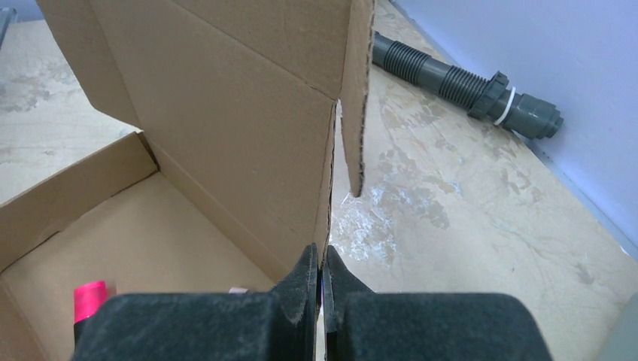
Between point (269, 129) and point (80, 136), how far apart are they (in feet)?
1.288

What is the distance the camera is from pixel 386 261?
346 millimetres

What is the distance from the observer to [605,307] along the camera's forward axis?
1.080ft

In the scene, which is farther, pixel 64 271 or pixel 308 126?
pixel 64 271

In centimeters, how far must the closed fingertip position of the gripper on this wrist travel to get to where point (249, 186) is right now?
9.6

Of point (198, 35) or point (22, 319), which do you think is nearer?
point (198, 35)

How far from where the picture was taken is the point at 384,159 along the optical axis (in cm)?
42.9

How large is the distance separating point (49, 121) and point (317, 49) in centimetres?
49.1

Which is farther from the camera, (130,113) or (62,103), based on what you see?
(62,103)

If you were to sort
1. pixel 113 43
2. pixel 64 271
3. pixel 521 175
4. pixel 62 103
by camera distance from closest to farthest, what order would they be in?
pixel 113 43, pixel 64 271, pixel 521 175, pixel 62 103

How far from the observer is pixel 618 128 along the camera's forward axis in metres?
0.381

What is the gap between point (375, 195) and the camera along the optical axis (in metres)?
0.395

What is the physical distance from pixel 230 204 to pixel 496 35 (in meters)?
0.482

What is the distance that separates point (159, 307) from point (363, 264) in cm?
32.3

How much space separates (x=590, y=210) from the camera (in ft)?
1.324

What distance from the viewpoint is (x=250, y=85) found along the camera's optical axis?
0.515 feet

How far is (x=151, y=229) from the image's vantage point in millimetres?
350

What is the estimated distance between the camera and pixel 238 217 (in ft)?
0.921

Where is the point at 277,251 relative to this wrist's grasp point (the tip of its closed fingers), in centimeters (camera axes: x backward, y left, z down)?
(-11.4, 3.6, 2.7)

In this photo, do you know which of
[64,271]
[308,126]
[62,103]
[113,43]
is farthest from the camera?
[62,103]

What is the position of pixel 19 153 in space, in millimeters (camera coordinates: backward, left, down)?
(-405, 382, -40)

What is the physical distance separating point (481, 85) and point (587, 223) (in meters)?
0.219

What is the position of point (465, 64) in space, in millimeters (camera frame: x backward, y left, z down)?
(-567, -245, -211)

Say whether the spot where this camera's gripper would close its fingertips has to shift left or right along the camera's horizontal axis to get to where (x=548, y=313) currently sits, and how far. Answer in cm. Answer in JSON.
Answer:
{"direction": "right", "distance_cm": 22.5}

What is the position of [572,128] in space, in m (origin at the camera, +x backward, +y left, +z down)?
(-0.428, -0.328, -0.074)

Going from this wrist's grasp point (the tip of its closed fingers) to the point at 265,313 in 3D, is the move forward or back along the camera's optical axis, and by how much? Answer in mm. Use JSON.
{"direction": "back", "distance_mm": 115}

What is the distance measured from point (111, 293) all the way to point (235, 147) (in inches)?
8.73
